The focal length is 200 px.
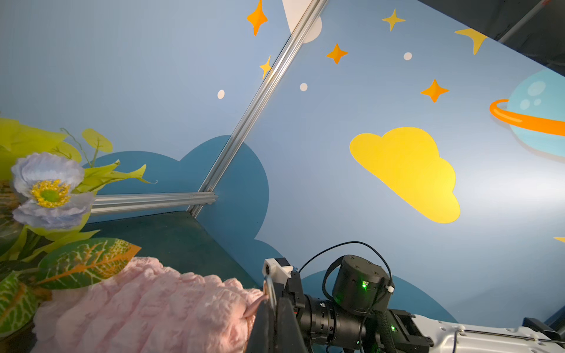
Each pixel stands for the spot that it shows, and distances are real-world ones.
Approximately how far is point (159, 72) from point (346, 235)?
0.611 meters

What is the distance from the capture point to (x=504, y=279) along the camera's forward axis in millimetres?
498

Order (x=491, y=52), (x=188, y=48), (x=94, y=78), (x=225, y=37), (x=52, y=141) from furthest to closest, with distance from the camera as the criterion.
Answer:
(x=491, y=52) → (x=225, y=37) → (x=188, y=48) → (x=94, y=78) → (x=52, y=141)

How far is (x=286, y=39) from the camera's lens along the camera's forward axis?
0.629 meters

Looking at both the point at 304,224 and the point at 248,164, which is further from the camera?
the point at 248,164

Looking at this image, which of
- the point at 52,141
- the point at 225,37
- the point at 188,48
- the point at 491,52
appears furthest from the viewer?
the point at 491,52

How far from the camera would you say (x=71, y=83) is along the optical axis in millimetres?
294

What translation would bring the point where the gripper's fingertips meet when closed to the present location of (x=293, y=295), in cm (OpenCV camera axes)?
(2.2, 9.2, 19.6)

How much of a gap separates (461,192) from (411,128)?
0.205 meters

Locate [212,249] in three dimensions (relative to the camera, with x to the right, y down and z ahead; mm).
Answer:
(-212, 174, 634)

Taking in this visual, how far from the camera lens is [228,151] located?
2.301 feet

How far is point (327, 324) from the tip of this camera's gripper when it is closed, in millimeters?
205

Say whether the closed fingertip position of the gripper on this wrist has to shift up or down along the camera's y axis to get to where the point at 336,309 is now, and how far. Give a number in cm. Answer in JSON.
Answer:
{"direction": "down", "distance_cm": 10.0}

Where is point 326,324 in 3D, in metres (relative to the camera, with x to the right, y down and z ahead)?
(0.062, 0.161, 0.255)

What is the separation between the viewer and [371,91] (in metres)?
0.590

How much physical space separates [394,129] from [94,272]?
2.224 ft

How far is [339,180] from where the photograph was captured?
621 mm

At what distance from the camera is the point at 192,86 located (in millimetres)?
460

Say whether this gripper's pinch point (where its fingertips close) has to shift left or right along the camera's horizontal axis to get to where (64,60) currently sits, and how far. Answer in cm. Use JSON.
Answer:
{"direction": "left", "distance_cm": 29.8}

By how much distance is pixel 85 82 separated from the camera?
1.006 feet

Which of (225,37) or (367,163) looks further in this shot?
(367,163)

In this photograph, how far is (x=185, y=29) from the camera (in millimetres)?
375

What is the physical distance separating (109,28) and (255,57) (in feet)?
1.171

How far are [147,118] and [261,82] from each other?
37.4 centimetres

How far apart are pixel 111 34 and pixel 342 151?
0.563m

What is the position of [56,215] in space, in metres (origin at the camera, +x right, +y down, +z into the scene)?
(-0.172, 0.016, 0.152)

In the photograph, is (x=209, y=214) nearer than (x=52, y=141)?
No
